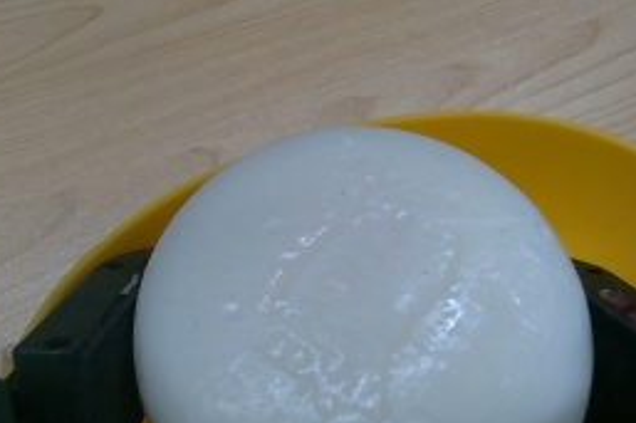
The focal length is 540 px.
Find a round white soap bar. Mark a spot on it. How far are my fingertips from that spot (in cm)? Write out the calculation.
Where the fingertips would meet: pixel (338, 290), depth ≈ 11.4 cm
Round white soap bar: pixel (362, 327), depth ≈ 6.7 cm
Ahead = object depth - fingertip depth = 6.7 - 11.4 = -4.7 cm
Right of the fingertips ≈ -0.1 cm
Down from the fingertips ≈ 0.2 cm
Total distance = sqrt(ahead^2 + right^2 + down^2) = sqrt((-4.7)^2 + (-0.1)^2 + 0.2^2) = 4.7 cm
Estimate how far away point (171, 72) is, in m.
0.165
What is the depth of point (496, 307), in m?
0.069
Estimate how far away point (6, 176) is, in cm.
15.2
